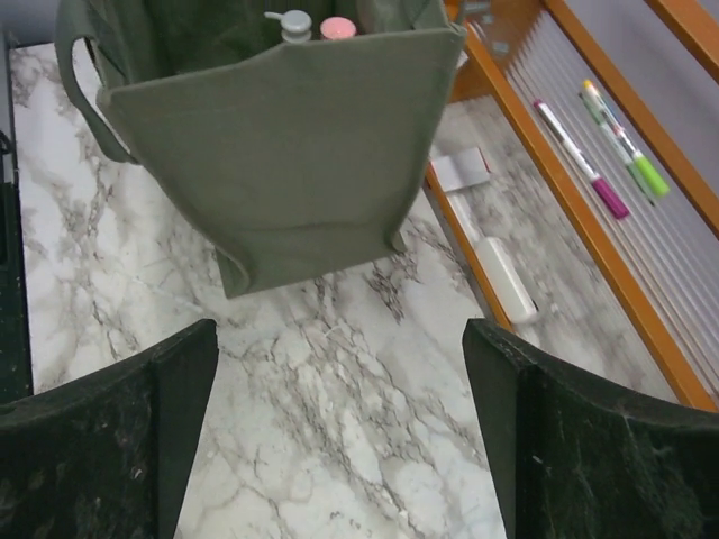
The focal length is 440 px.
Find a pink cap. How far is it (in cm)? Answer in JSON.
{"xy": [335, 27], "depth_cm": 38.9}
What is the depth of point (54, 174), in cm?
54.1
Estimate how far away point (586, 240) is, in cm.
37.4
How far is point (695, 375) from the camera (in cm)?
33.7
